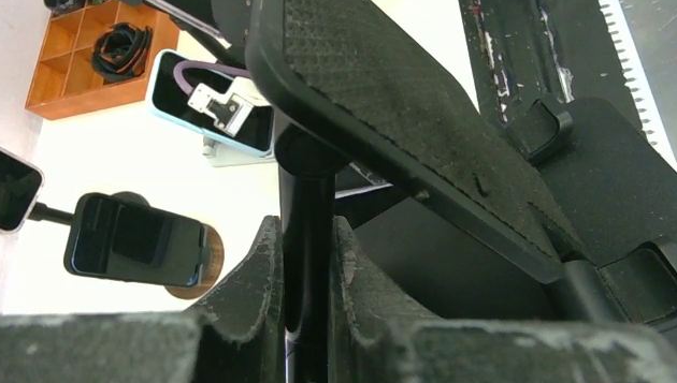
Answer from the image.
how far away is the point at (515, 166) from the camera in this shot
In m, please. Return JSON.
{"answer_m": 0.110}

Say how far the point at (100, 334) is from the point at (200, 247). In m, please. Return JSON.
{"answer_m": 0.505}

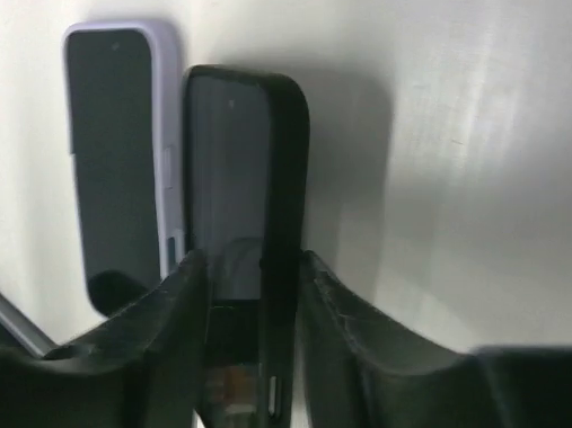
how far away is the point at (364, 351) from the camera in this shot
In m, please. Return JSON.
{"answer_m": 0.074}

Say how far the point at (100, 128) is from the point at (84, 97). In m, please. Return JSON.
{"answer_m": 0.018}

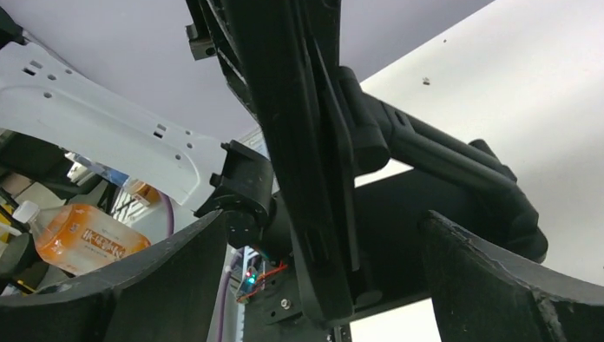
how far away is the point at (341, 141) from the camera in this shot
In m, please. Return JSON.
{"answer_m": 0.102}

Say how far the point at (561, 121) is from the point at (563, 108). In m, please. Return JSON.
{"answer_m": 0.016}

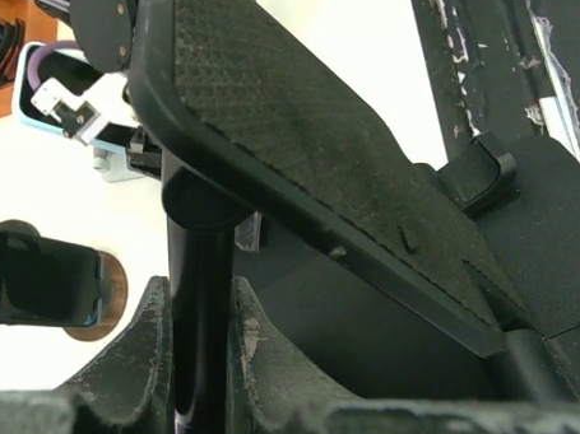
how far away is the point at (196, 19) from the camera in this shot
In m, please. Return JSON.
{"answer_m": 0.076}

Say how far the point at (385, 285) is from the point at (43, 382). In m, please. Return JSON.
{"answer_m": 0.562}

